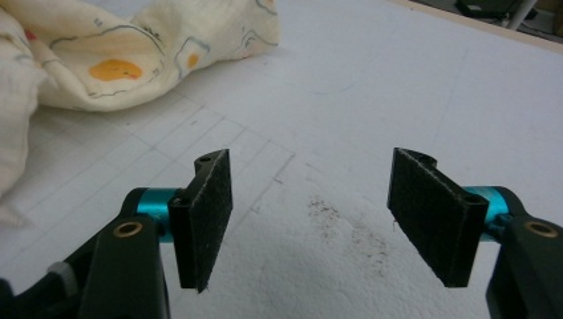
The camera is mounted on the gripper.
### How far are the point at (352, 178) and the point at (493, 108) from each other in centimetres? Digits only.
14.2

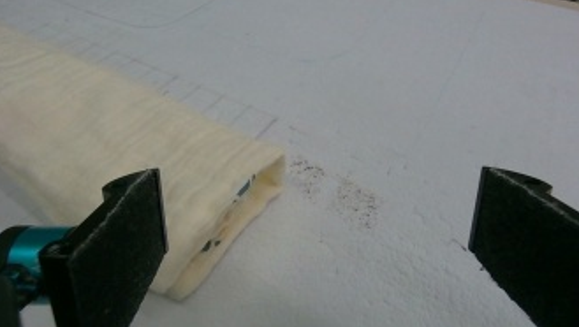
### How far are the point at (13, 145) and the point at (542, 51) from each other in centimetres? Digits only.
33.9

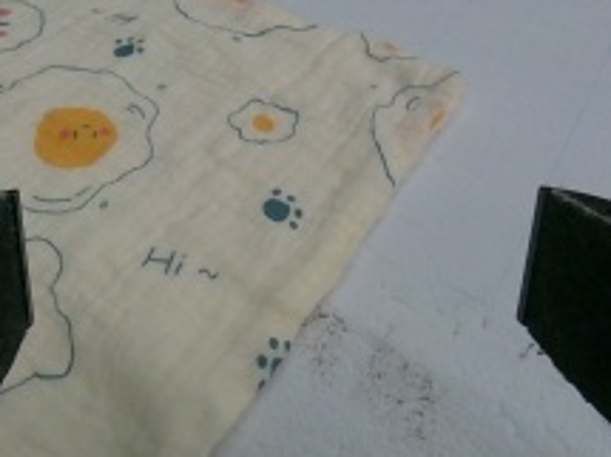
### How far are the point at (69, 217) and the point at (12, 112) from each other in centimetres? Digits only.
6.7

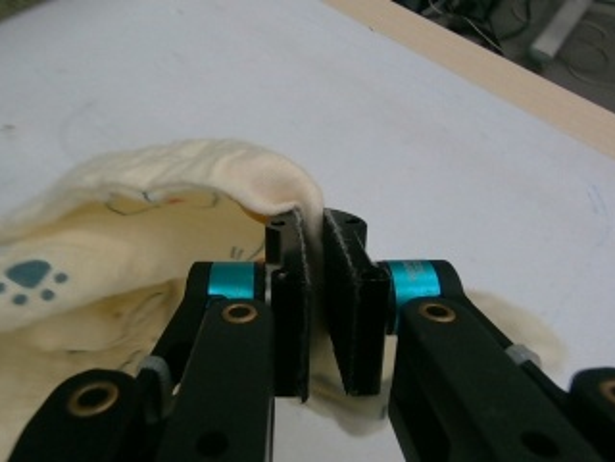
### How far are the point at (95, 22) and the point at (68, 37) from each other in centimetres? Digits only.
2.5

